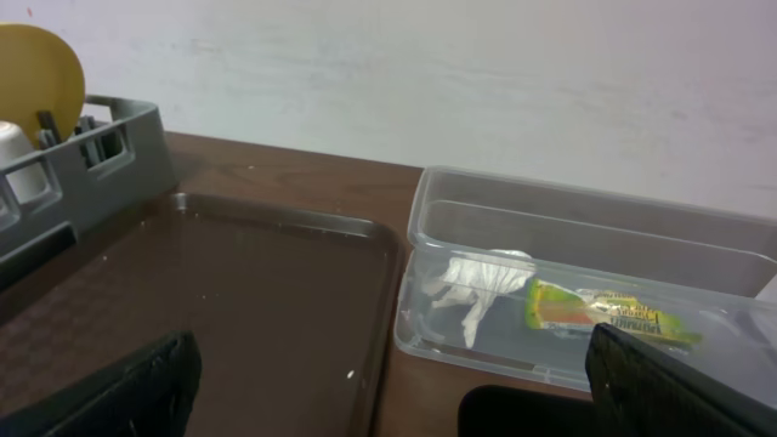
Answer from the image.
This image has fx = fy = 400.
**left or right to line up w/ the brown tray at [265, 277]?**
left

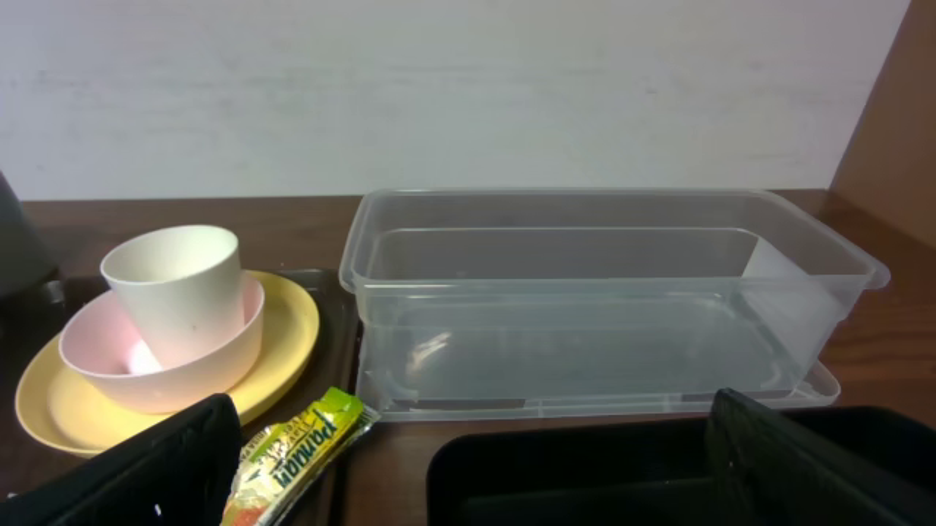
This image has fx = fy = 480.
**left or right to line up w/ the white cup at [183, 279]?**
left

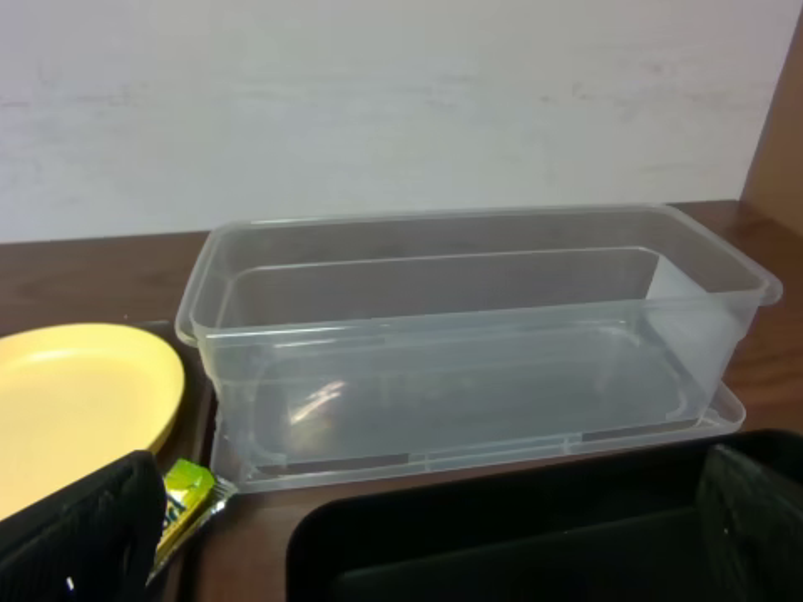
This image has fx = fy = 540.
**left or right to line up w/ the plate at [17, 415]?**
left

